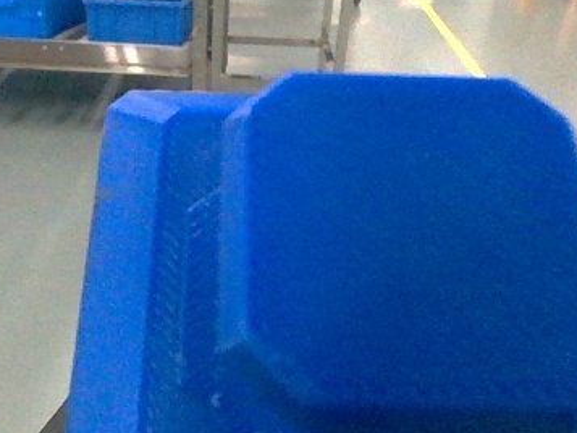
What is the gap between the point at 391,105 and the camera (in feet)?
0.203

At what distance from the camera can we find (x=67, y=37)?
2234 mm

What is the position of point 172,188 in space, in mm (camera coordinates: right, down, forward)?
(-12, -3, 66)

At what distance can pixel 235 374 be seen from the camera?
2.24 inches

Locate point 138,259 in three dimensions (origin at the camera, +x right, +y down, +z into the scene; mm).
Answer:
(-15, 4, 64)

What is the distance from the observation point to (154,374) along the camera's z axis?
0.194ft

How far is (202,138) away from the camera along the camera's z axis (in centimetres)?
6.8

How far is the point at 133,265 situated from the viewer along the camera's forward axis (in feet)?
0.210

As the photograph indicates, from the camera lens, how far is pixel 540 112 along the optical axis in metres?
0.065

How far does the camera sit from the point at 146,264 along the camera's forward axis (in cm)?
6.4

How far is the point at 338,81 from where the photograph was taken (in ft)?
0.204

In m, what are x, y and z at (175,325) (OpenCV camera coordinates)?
(-0.011, 0.010, 0.061)
